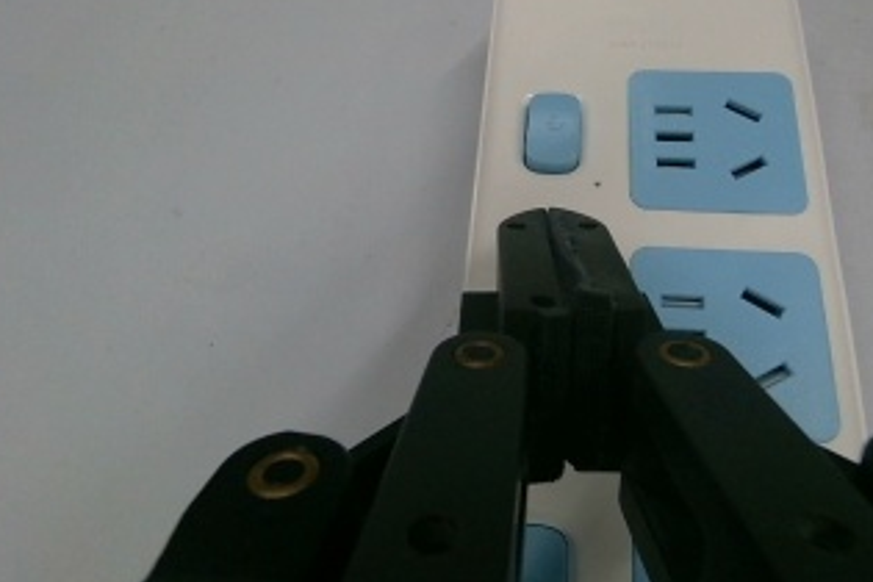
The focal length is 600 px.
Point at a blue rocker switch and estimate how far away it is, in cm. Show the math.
Location: (555, 109)
Edge pixels: (525, 134), (580, 134)
Size in the image = 580 − 525 = 55 px
Real size ≈ 1.1 cm
Distance from the camera = focal length × real size ÷ size in the image = 600 × 1.1 ÷ 55 = 12.0 cm
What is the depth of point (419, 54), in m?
0.175
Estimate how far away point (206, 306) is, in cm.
14.7
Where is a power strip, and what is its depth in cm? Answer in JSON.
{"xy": [649, 126], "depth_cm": 12.6}
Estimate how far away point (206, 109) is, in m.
0.171
